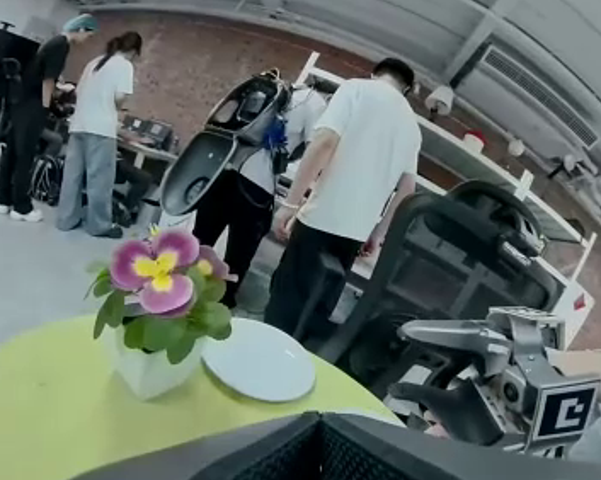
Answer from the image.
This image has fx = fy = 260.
How far off is the point at (523,167) from whoever took this picture? Answer: That's 2.19 meters.
Range to the point at (526,211)? Answer: I'd estimate 0.48 meters.
I want to know how far the point at (251,303) is from the camera. Answer: Close to 1.70 meters.
Give me the depth of the point at (436,147). Answer: That's 2.00 meters.
Depth check: which is nearer the camera, the point at (503,217) or the point at (126,196)? Answer: The closer one is the point at (503,217).
